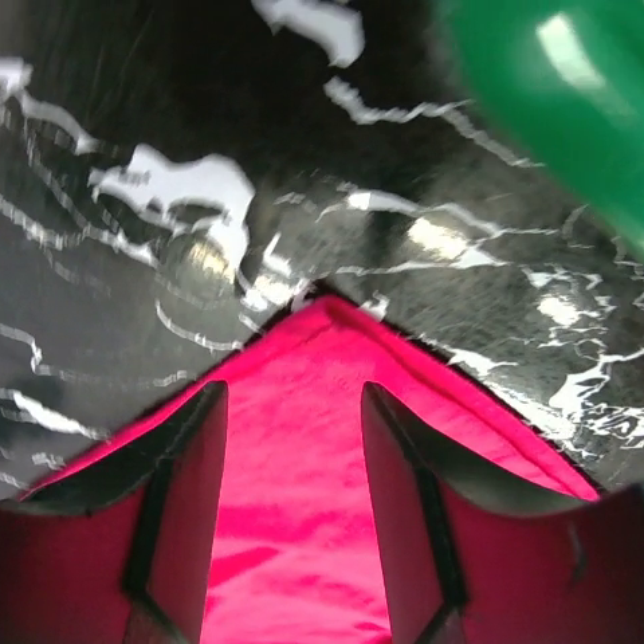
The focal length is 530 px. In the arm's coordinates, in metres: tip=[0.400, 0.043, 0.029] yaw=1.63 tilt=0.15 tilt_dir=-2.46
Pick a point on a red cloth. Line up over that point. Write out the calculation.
Red cloth: pixel (295, 569)
Going straight down, the gripper lands at: (299, 342)
Error right in the picture ≈ -0.005 m
Error up in the picture ≈ -0.189 m
Picture right, in the arm's axes = (cos(yaw), sin(yaw)) = (cos(1.63), sin(1.63)) = (-0.059, 0.998)
Picture up, in the arm's axes = (-sin(yaw), cos(yaw)) = (-0.998, -0.059)
Move = error right × picture right + error up × picture up = -0.005 × (-0.059, 0.998) + (-0.189) × (-0.998, -0.059) = (0.189, 0.006) m
New position = tip + move = (0.400, 0.043) + (0.189, 0.006) = (0.589, 0.049) m
Length of the move = √(0.189² + 0.006²) = 0.189 m
Already lined up (within 0.02 m)? 0.189 ≥ 0.02, so no
